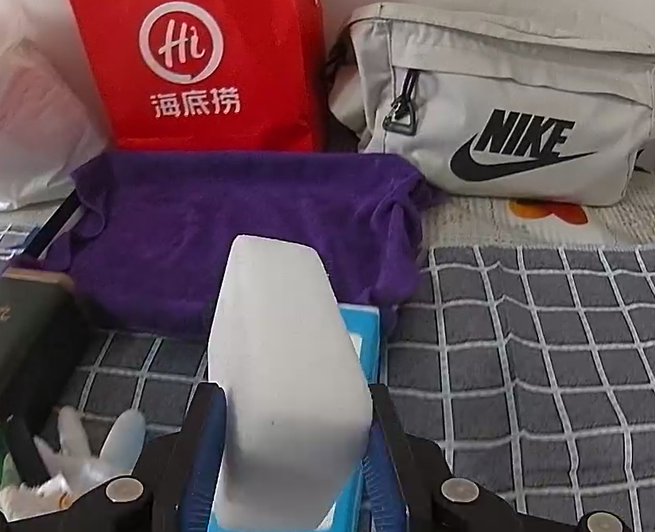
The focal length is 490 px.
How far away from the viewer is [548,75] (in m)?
0.39

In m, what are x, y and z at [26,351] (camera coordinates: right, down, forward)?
(-0.200, 0.057, 0.280)

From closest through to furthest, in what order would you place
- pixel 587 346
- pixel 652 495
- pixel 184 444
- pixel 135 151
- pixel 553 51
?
pixel 184 444
pixel 652 495
pixel 587 346
pixel 553 51
pixel 135 151

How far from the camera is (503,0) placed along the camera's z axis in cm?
46.2

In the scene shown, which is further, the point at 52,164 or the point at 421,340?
the point at 52,164

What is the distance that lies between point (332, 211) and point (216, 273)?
0.399 ft

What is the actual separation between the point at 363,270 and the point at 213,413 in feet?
0.95

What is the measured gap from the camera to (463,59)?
1.296 ft

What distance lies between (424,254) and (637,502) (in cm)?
25.9

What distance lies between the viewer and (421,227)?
407 mm

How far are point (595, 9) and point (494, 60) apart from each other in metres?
0.21

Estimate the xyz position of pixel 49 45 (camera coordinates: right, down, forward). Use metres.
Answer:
(-0.358, -0.293, 0.520)

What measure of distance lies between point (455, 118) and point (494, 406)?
25.2cm

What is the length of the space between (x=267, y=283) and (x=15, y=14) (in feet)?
1.54

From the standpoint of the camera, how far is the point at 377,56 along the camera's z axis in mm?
424

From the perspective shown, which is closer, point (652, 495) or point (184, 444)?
point (184, 444)

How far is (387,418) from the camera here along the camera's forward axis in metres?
0.10

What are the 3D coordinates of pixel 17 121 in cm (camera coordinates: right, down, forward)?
(-31.5, -15.1, 41.6)

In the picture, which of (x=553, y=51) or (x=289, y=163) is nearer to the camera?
(x=553, y=51)

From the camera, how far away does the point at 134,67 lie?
1.419 ft

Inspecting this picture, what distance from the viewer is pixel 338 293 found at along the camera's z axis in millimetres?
367

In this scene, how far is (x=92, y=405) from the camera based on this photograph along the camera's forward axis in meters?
0.31

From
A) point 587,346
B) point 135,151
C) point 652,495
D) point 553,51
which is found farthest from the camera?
point 135,151
